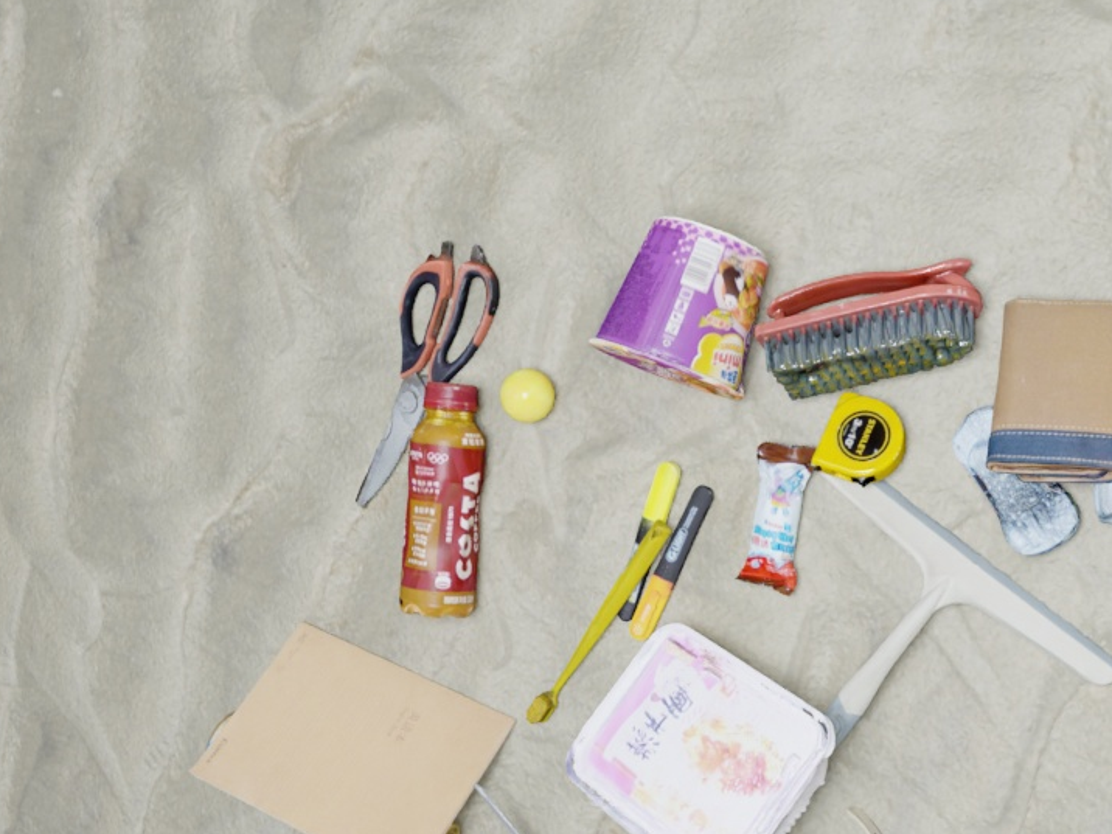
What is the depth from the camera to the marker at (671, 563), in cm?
102.9
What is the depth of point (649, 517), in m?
1.03
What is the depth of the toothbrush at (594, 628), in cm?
104.4
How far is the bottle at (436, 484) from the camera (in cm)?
107.5
